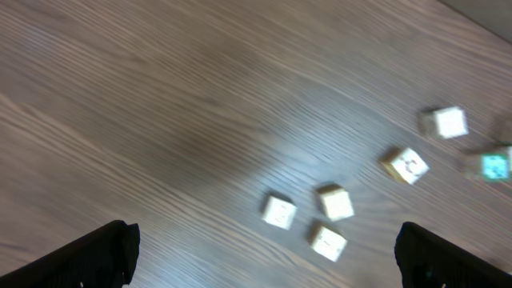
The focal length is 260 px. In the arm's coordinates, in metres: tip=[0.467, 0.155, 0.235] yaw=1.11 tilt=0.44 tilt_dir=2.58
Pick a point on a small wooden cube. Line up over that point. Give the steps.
Small wooden cube: pixel (280, 210)
Where the gripper would land: (246, 167)
Offset right in the image ≈ 0.039 m
Offset up in the image ≈ -0.048 m
Image right, in the arm's axes = (cos(yaw), sin(yaw)) = (cos(1.11), sin(1.11)) = (0.445, 0.896)
Image up, in the arm's axes = (-sin(yaw), cos(yaw)) = (-0.896, 0.445)
Move = offset right × image right + offset up × image up = 0.039 × (0.445, 0.896) + (-0.048) × (-0.896, 0.445) = (0.060, 0.014) m
Goal = tip + move = (0.467, 0.155) + (0.060, 0.014) = (0.527, 0.169) m
Length of the move = √(0.060² + 0.014²) = 0.062 m
Lined up already (within 0.02 m)? 0.062 ≥ 0.02, so no
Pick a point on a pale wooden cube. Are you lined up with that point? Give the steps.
Pale wooden cube: pixel (445, 125)
Where the gripper would land: (246, 167)
Offset right in the image ≈ 0.234 m
Offset up in the image ≈ 0.056 m
Image right, in the arm's axes = (cos(yaw), sin(yaw)) = (cos(1.11), sin(1.11)) = (0.445, 0.896)
Image up, in the arm's axes = (-sin(yaw), cos(yaw)) = (-0.896, 0.445)
Move = offset right × image right + offset up × image up = 0.234 × (0.445, 0.896) + 0.056 × (-0.896, 0.445) = (0.054, 0.235) m
Goal = tip + move = (0.467, 0.155) + (0.054, 0.235) = (0.521, 0.390) m
Length of the move = √(0.054² + 0.235²) = 0.241 m
Lined up (within 0.02 m)? 0.241 ≥ 0.02, so no
